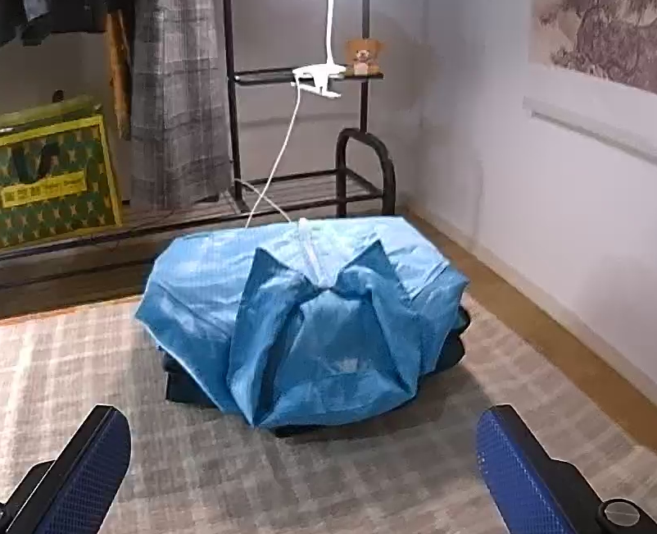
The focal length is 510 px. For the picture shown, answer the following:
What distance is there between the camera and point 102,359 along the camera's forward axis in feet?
1.765

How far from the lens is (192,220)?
3.777 feet

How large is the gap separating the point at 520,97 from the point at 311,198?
63.3cm

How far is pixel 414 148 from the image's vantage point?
1757mm

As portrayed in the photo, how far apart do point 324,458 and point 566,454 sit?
0.233m

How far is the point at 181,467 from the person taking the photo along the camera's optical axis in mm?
407

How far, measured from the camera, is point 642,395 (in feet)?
2.975

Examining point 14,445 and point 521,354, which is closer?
point 14,445

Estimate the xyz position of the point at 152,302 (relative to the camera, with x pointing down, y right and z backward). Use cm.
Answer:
(3.4, -16.8, -45.9)

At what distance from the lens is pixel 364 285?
0.472 meters

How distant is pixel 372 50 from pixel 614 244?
28.18 inches

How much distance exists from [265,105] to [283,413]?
129.2cm

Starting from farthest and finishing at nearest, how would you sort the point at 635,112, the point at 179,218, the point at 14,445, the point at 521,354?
the point at 179,218, the point at 635,112, the point at 521,354, the point at 14,445

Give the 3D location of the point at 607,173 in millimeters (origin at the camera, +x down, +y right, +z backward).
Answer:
(-200, 602, -949)

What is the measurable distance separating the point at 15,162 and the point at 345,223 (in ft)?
2.544

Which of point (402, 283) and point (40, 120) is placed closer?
point (402, 283)

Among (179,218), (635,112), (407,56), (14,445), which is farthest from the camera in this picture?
(407,56)

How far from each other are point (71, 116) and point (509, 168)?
1119 millimetres

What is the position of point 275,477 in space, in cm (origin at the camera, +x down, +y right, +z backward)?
(18.1, -4.4, -40.4)

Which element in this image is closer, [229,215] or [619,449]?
[619,449]

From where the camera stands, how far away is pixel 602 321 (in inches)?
40.78

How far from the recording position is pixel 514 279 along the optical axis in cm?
133.6

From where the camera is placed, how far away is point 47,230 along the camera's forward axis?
3.292ft
